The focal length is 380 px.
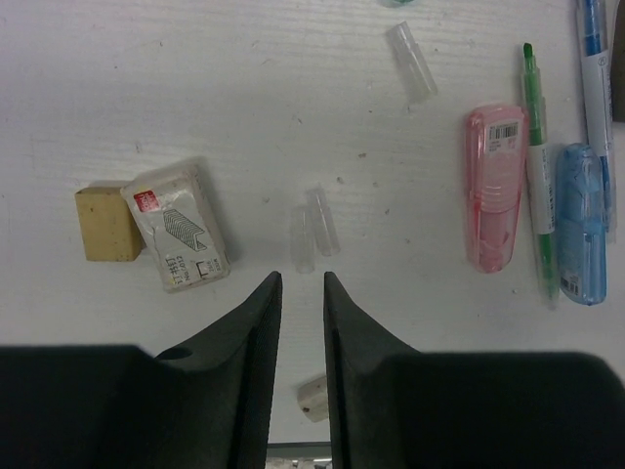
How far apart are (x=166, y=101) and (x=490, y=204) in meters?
0.16

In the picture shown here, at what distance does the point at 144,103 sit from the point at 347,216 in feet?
0.34

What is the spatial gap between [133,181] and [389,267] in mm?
132

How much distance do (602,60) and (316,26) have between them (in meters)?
0.13

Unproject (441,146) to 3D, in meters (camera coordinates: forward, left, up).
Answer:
(0.182, -0.059, 0.044)

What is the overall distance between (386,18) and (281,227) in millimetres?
103

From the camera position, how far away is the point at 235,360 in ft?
0.23

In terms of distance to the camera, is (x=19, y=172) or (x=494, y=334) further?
(x=494, y=334)

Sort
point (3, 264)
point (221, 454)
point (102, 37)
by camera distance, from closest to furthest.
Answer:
point (221, 454), point (102, 37), point (3, 264)

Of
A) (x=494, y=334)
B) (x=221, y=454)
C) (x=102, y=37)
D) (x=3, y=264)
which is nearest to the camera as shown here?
(x=221, y=454)

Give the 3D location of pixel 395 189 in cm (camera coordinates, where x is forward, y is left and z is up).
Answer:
(18.8, -3.8, 2.4)

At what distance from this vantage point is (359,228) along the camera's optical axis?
19.3 cm

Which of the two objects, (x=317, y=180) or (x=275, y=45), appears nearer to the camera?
(x=275, y=45)

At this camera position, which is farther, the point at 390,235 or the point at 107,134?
the point at 390,235

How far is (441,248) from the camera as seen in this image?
0.20 m

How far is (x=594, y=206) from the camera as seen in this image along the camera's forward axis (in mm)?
181

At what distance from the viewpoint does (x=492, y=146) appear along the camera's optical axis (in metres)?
0.17

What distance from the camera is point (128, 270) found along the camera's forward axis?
0.619ft

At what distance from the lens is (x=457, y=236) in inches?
7.91

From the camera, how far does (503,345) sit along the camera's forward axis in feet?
0.76

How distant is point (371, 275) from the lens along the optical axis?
0.20m

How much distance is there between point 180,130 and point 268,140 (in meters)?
0.04

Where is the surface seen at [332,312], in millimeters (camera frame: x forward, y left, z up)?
(104, -4, -20)
